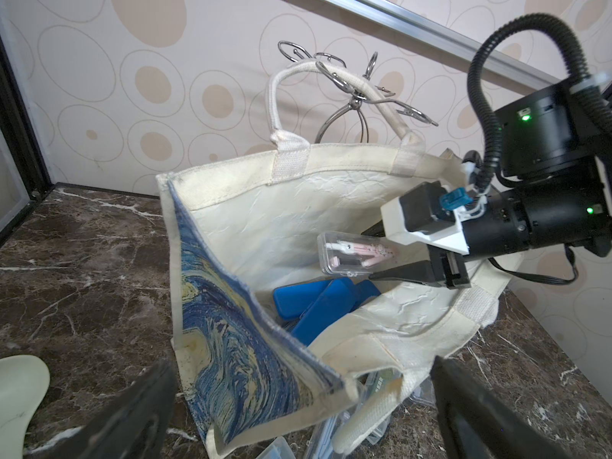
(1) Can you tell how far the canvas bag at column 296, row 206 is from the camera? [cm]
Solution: about 28.3cm
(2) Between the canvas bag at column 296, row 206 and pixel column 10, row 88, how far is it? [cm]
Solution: about 51.9cm
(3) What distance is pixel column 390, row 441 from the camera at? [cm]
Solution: about 35.8cm
